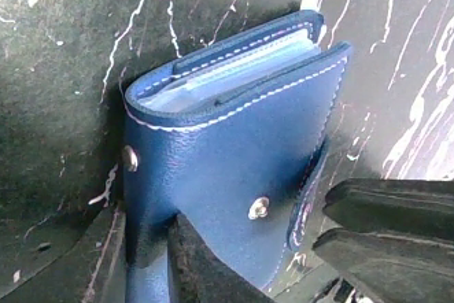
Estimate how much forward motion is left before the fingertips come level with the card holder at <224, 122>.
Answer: Approximately 0.2 inches
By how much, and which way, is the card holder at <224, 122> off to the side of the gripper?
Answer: Right: 0.7 inches
